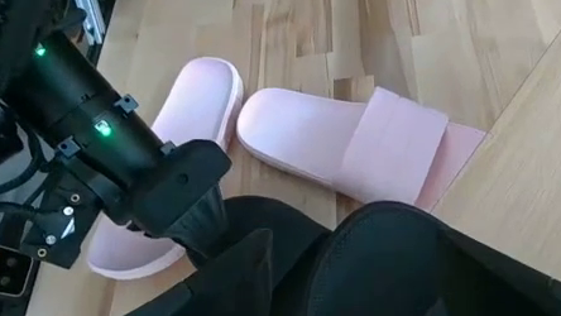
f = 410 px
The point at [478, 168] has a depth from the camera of 21.7 centimetres.
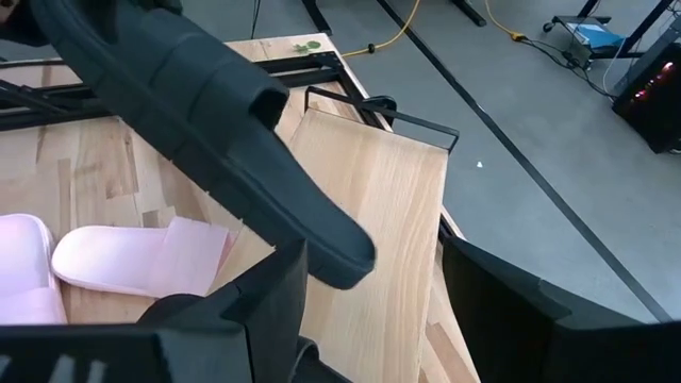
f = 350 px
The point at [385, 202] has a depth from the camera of 39.3 centimetres.
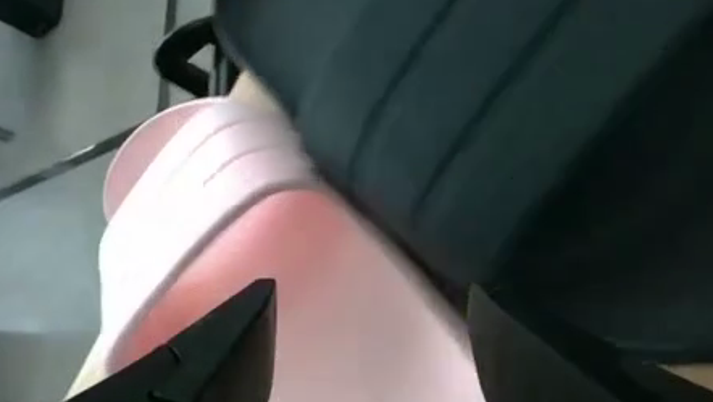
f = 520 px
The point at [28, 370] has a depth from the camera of 230.6 centimetres.
